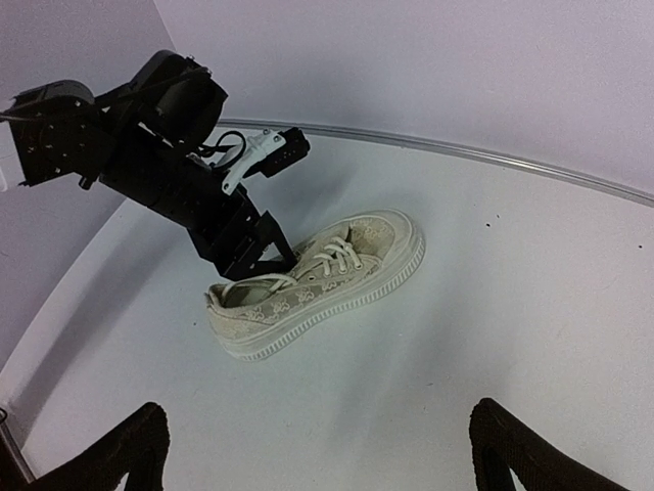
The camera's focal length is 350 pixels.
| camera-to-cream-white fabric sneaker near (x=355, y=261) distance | 354 millimetres. |
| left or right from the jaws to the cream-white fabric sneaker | Right. |
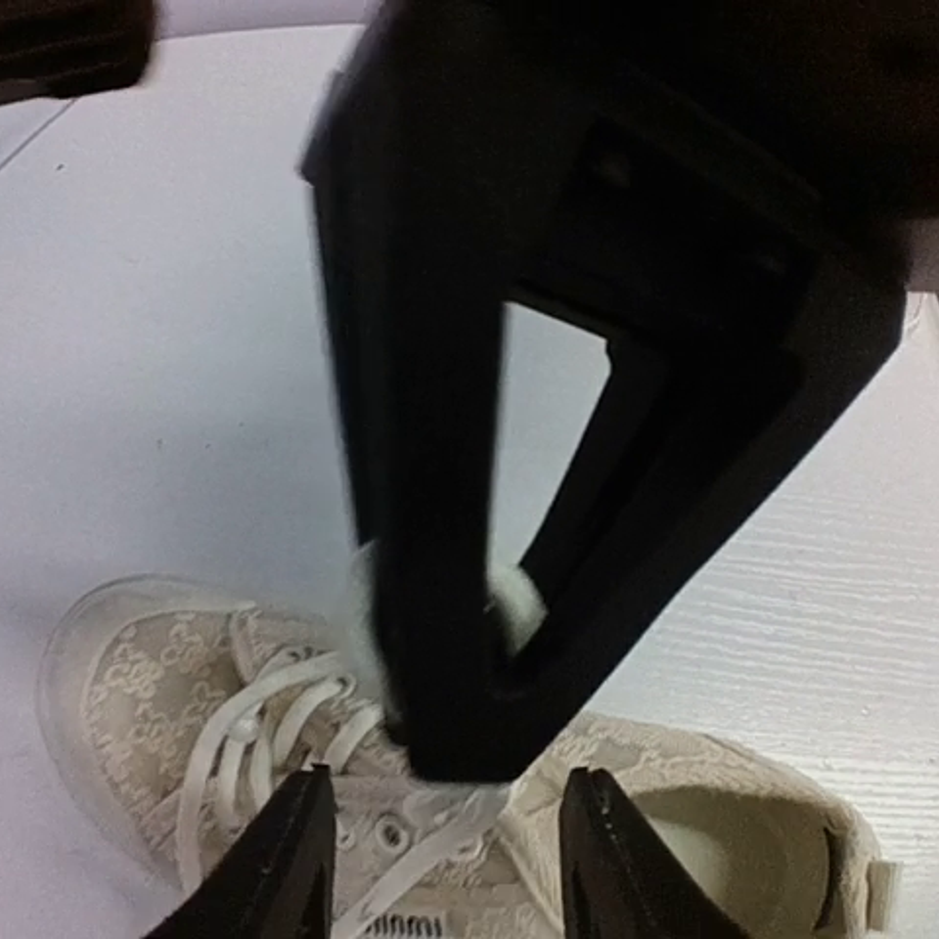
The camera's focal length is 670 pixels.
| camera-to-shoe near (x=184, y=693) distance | 173 millimetres. |
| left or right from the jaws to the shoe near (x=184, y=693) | Left. |
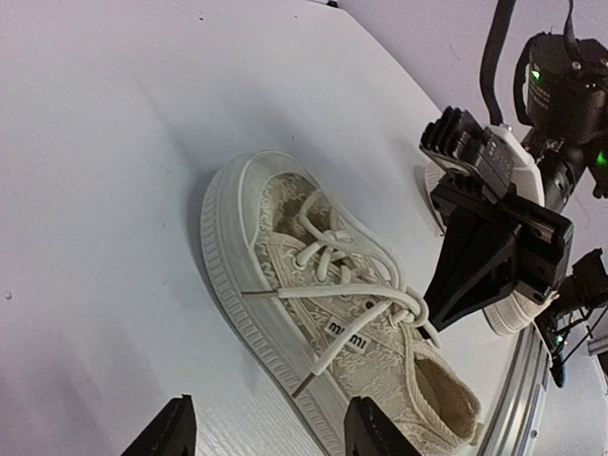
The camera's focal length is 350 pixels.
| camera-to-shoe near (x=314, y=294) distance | 185 millimetres. |
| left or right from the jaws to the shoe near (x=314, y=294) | Right. |
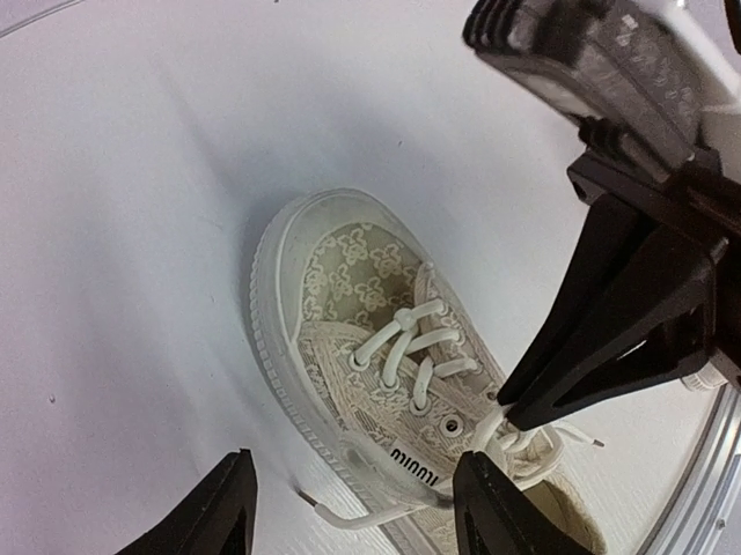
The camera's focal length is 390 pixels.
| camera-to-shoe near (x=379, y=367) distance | 160 millimetres. |
